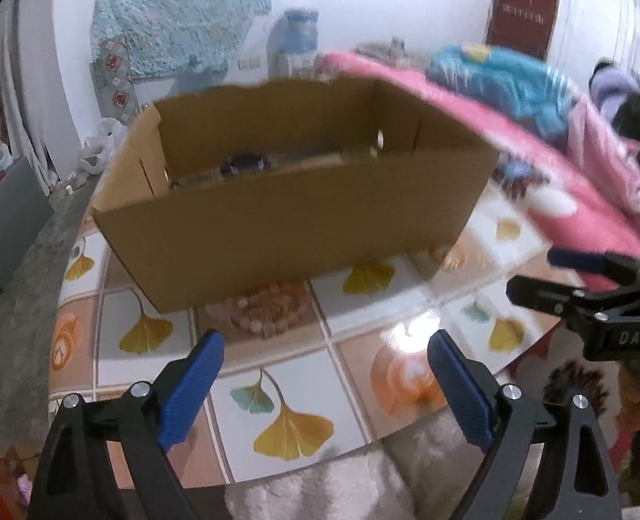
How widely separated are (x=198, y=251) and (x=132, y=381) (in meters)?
0.115

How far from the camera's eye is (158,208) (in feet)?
0.410

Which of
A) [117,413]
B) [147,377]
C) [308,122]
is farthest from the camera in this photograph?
[308,122]

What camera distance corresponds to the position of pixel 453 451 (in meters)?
0.147

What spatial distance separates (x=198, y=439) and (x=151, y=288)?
0.355 ft

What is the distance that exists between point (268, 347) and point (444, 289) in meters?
0.155

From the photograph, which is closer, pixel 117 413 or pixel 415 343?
pixel 117 413

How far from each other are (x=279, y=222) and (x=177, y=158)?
9.02 inches

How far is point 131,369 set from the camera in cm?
16.1

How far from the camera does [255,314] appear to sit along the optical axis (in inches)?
8.03

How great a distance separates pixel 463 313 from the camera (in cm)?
21.0

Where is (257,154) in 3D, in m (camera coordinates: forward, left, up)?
(0.338, 0.082, 0.139)

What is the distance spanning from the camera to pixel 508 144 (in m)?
0.380

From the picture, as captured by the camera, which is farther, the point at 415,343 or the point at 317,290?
the point at 317,290

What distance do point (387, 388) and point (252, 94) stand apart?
32.8 cm

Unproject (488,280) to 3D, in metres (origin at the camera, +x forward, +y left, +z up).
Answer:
(0.233, -0.163, -0.020)

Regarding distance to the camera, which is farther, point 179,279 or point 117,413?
point 179,279

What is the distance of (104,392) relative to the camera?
143mm

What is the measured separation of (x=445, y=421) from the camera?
0.514ft

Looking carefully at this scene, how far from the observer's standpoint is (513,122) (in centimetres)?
51.7

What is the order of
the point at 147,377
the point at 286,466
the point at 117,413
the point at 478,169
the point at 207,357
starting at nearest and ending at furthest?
the point at 117,413, the point at 207,357, the point at 286,466, the point at 147,377, the point at 478,169

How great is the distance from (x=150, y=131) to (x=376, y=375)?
11.93 inches

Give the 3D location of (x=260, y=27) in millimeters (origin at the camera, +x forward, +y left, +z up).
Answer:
(1431, 429, 1675)
